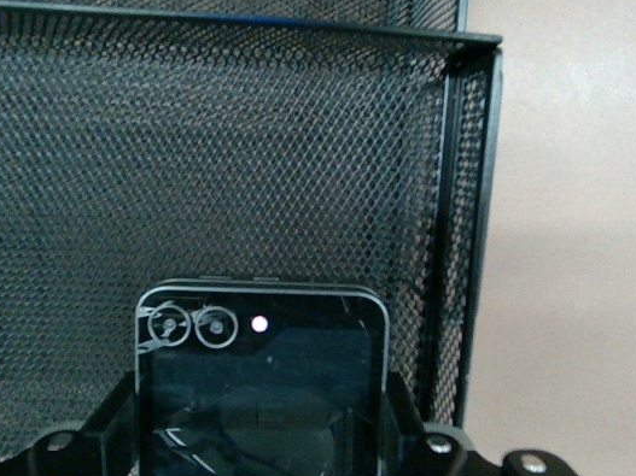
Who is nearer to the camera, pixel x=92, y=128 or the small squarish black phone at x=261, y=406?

The small squarish black phone at x=261, y=406

